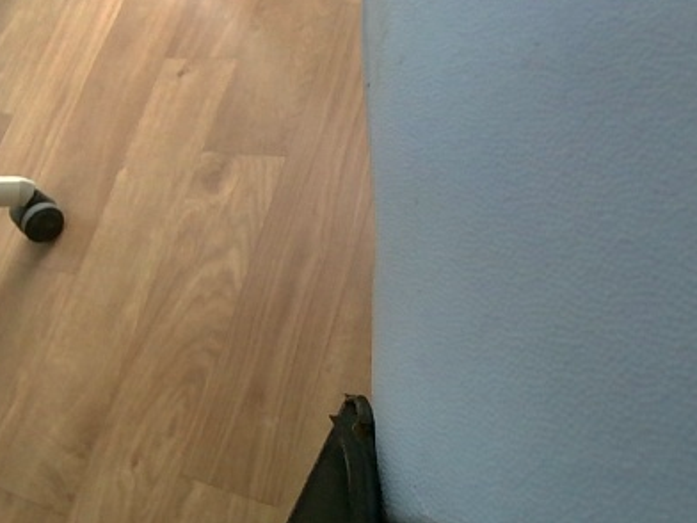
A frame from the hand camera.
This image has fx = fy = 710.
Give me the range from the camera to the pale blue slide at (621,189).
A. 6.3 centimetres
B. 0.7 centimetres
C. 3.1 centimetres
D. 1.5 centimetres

A

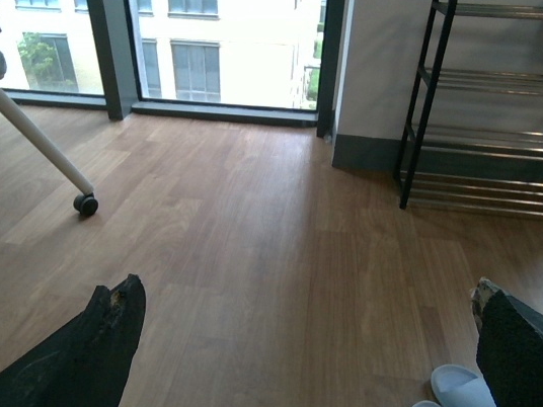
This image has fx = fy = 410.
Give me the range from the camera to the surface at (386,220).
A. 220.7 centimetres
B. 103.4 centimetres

B

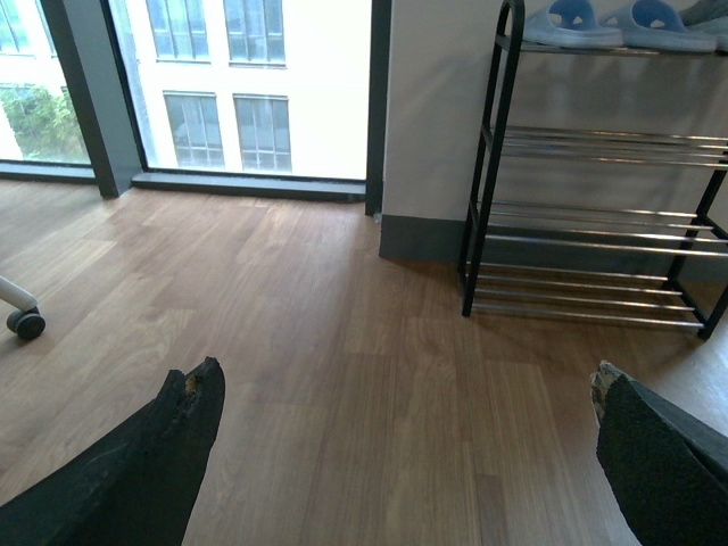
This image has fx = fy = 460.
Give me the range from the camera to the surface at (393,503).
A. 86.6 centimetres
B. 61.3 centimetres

B

